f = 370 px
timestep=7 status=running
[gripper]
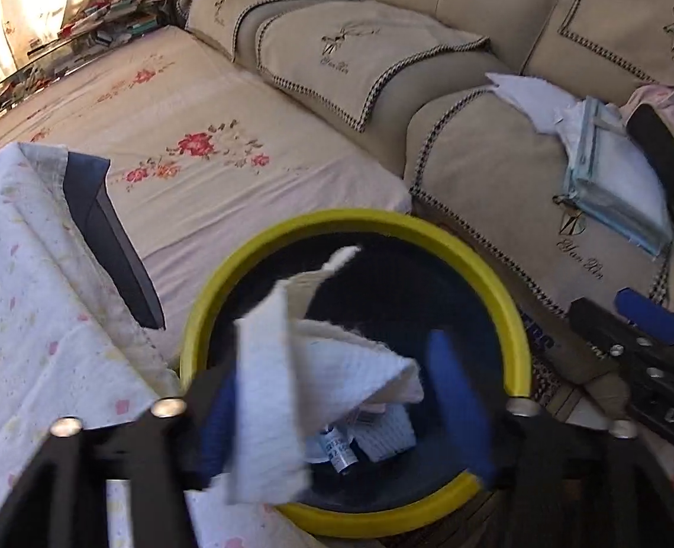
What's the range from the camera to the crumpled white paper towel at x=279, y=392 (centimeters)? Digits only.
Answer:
9.4
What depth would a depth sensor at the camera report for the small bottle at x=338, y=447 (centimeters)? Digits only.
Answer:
32.4
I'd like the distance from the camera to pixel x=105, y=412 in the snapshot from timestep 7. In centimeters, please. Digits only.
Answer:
14.9
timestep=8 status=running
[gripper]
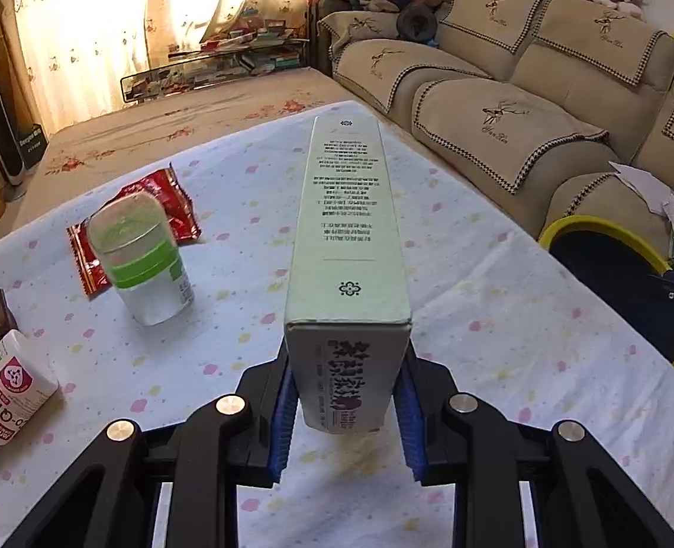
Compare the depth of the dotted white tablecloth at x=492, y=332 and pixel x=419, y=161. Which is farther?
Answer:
pixel x=419, y=161
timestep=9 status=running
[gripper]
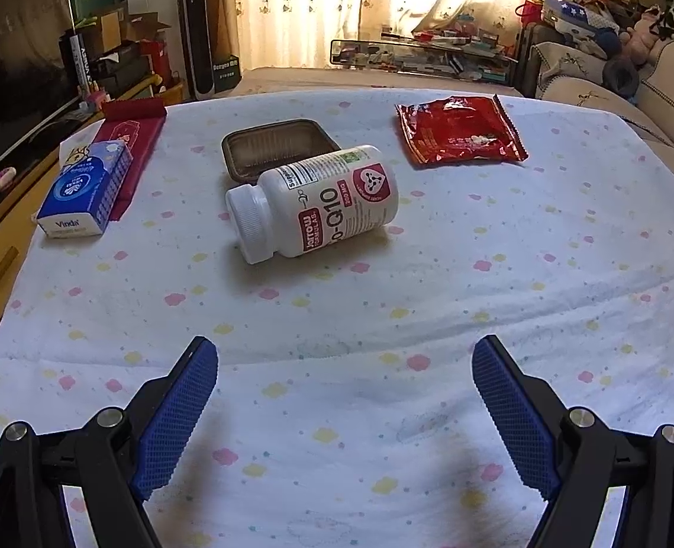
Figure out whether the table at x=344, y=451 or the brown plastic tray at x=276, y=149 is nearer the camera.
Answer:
table
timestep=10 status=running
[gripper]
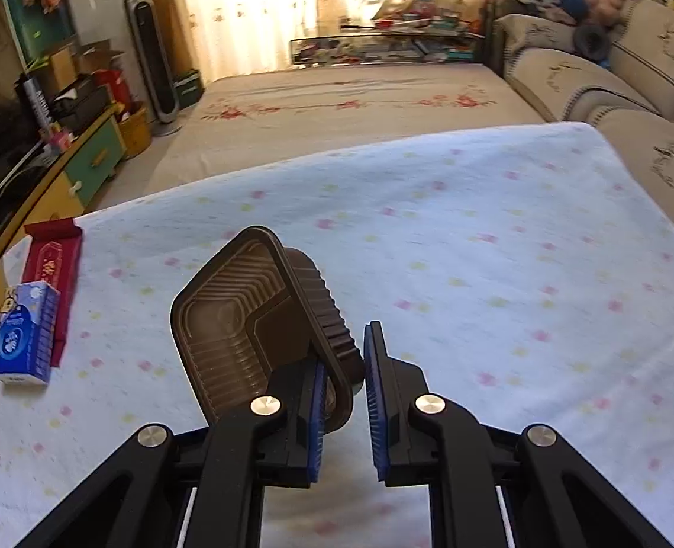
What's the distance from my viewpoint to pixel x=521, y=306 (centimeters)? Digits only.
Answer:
20.8
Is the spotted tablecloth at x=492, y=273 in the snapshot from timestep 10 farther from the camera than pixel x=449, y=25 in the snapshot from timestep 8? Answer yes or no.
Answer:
no
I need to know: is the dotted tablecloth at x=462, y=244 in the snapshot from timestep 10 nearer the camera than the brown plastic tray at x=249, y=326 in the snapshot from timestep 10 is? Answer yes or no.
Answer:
no
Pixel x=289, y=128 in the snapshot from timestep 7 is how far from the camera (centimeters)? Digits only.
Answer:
105.4
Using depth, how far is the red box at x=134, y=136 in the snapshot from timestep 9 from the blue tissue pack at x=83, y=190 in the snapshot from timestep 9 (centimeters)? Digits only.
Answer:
8.3
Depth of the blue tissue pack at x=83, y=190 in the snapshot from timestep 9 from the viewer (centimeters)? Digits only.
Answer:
19.1
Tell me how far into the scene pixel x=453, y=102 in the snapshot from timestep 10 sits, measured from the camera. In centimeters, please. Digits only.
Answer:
153.3
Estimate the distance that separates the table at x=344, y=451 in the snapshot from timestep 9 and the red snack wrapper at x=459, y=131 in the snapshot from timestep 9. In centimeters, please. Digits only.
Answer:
25.4
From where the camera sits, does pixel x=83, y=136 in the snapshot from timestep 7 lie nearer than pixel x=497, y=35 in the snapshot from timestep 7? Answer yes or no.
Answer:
no
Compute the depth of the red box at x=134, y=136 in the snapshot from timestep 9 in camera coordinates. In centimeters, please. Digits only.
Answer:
25.1
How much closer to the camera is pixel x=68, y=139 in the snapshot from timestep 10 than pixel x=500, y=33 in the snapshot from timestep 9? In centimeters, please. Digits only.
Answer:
77.8
